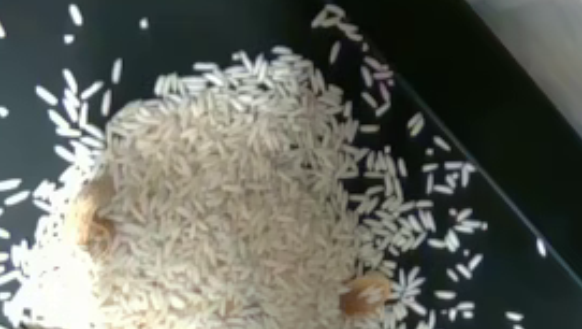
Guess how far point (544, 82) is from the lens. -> I'd say 209 millimetres.
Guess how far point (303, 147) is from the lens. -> I'd say 215 millimetres.
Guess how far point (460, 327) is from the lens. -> I'd say 226 millimetres.
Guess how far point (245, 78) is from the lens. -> I'd say 213 millimetres.
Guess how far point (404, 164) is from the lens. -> I'd say 224 millimetres.
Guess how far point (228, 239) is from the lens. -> I'd say 207 millimetres.
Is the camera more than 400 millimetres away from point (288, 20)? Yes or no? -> no
